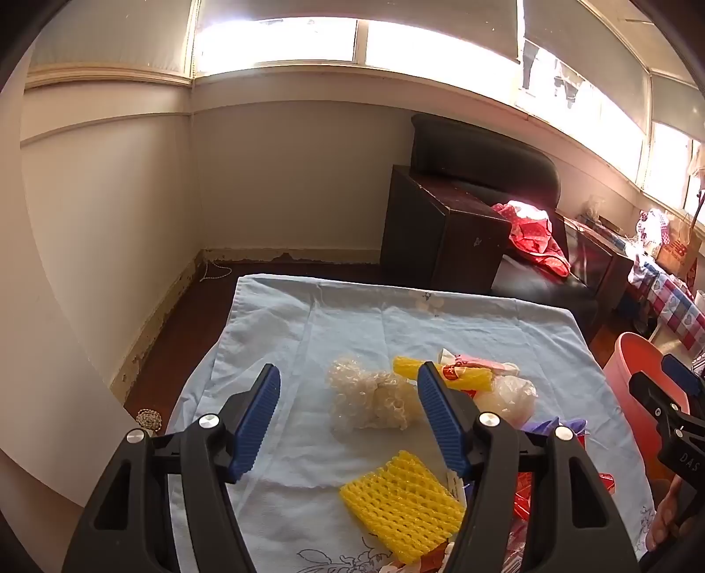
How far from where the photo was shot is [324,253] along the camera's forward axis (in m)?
1.39

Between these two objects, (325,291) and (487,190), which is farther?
(487,190)

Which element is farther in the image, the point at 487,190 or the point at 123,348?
the point at 487,190

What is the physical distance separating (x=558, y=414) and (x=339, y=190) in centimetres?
119.0

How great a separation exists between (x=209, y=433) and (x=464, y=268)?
0.66 m

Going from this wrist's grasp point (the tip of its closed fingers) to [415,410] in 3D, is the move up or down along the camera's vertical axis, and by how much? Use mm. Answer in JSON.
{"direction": "down", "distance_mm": 54}

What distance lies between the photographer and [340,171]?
112.8 cm

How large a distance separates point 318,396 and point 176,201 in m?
1.17

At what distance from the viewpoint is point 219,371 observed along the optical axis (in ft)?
0.77

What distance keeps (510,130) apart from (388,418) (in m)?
1.43

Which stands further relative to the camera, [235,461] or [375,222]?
[375,222]

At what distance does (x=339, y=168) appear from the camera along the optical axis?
112.0 centimetres

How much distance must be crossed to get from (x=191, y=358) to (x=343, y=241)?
90.1 cm

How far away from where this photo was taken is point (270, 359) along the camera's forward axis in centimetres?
26.6

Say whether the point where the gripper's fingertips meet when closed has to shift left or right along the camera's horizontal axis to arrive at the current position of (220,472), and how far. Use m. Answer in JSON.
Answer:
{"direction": "left", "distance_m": 0.035}

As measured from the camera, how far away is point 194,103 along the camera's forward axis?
81.7cm

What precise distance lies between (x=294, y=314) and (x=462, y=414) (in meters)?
0.26

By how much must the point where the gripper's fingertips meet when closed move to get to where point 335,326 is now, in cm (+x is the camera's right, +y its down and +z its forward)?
(-1.7, -0.4, 18.4)

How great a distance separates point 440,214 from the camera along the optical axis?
1.940ft

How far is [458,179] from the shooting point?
3.215 feet

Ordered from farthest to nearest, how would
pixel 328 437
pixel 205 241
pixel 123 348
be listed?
pixel 205 241 > pixel 123 348 > pixel 328 437

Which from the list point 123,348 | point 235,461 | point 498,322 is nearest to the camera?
point 235,461

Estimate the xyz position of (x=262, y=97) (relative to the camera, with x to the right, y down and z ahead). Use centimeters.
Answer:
(-36.9, -85.3, 87.1)

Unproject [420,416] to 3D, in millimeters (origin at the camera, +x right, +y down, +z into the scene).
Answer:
(59, 98, 207)

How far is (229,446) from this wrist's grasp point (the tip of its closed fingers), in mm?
75

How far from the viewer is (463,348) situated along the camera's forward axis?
11.81 inches

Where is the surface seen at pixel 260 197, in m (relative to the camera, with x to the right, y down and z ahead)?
(-0.425, -0.483, 1.171)
